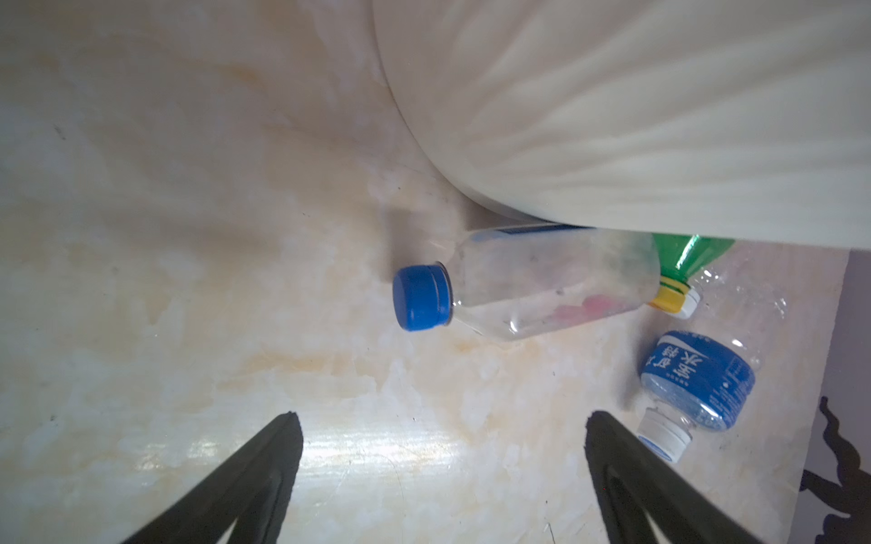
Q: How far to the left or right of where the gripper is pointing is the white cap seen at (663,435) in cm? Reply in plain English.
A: Looks like 17.4cm right.
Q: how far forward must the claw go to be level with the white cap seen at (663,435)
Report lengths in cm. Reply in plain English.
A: Estimated 8.9cm.
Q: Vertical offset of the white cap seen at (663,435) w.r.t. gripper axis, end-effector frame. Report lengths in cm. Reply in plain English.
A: Approximately 13.1cm down.
